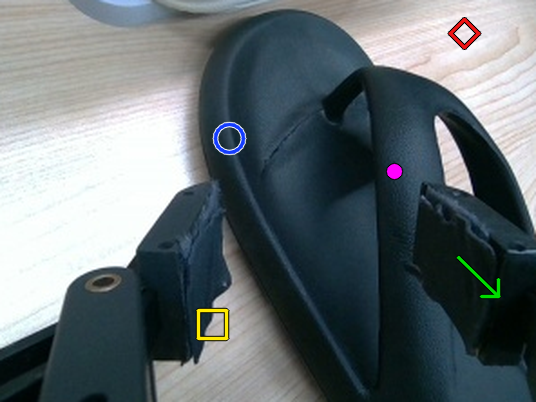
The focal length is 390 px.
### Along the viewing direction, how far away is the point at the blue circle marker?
about 15.7 cm

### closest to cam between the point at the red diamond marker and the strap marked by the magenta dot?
the strap marked by the magenta dot

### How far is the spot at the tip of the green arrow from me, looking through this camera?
about 7.2 cm

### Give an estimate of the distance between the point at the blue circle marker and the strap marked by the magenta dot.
about 6.5 cm

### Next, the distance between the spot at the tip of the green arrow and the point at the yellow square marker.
about 10.7 cm

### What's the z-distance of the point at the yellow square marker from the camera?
about 15.2 cm

